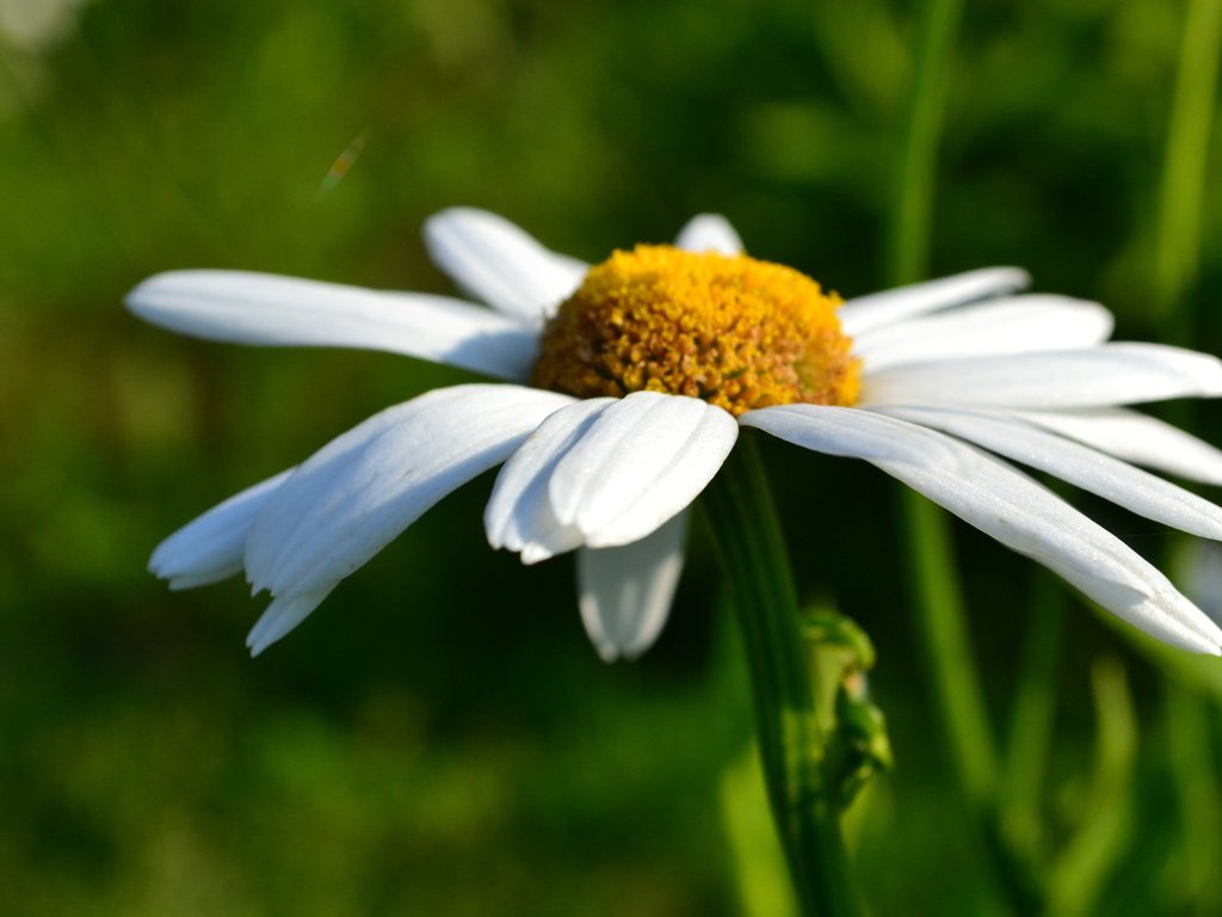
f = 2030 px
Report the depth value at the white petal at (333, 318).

106 millimeters

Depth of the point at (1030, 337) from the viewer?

113 millimeters

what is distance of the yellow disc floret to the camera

102 millimeters

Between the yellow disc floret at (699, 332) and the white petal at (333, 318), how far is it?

19 millimeters

